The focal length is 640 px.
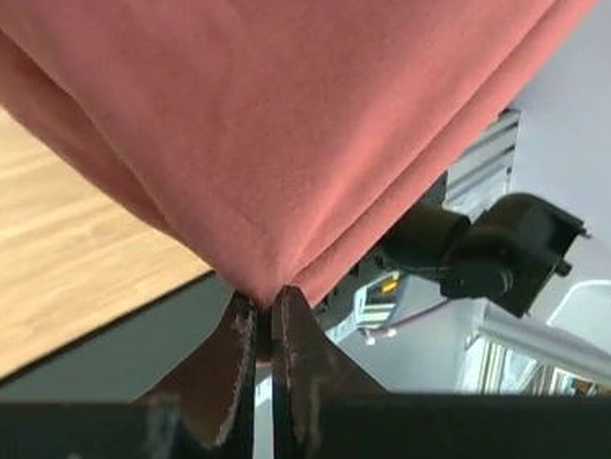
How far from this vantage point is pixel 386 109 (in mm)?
157

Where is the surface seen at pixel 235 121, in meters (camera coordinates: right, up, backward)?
(-0.016, 0.025, -0.145)

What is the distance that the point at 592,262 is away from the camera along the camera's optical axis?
46.1 centimetres

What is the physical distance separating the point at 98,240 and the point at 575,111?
599 mm

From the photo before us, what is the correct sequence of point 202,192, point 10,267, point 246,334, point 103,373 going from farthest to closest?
point 103,373 > point 10,267 > point 202,192 > point 246,334

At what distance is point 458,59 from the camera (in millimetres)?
168

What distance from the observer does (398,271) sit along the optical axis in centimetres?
56.3

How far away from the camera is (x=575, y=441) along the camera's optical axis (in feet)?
0.109

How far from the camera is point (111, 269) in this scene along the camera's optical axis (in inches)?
12.96

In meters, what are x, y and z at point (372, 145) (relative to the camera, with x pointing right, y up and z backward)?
(0.016, 0.021, -0.158)

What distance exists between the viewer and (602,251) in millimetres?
470

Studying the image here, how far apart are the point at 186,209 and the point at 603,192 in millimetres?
718

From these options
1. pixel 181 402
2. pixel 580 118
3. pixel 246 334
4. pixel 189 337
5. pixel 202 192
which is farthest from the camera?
pixel 580 118

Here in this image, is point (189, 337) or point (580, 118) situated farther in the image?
point (580, 118)

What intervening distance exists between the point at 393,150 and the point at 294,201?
1.39 inches

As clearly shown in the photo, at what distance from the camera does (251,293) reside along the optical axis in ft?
0.436

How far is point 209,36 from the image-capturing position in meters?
0.152

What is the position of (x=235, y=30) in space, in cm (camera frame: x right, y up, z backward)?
(-1.7, 4.8, -15.3)

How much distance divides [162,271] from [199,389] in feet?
0.928

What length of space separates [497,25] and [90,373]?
0.872 ft

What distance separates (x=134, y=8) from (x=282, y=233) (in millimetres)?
66

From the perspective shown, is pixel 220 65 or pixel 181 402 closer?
pixel 181 402

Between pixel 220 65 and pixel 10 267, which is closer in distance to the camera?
pixel 220 65
